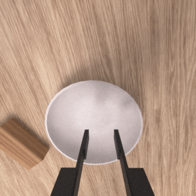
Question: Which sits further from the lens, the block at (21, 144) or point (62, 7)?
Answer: Farther: the block at (21, 144)

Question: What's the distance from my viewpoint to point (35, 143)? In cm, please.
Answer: It's about 22.0 centimetres away.

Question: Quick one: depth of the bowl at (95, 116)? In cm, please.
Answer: I'd say 20.7 centimetres.

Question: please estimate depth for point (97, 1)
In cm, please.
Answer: It's roughly 15.3 centimetres from the lens.

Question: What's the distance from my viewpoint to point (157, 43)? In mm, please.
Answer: Roughly 167 millimetres.

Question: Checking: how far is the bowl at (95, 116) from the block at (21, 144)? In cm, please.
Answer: approx 13.9 centimetres

